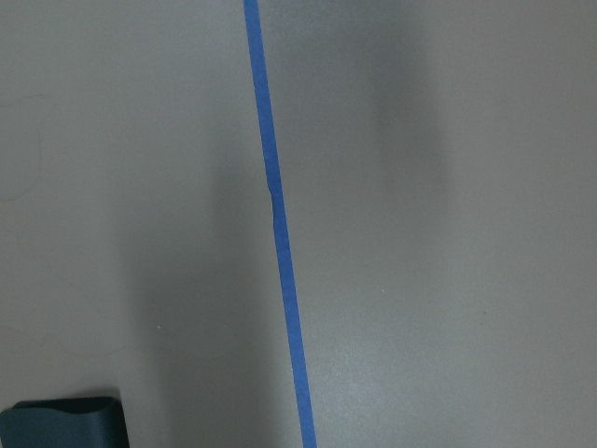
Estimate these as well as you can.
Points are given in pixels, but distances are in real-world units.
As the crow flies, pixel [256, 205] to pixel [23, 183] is 177 millimeters.
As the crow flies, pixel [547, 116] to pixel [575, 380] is 187 millimeters.
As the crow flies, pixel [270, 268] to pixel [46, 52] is 228 millimeters.
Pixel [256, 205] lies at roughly 311 millimeters from the camera.
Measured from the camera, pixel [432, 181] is 302 millimeters away.
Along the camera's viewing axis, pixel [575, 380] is 303 millimeters out.
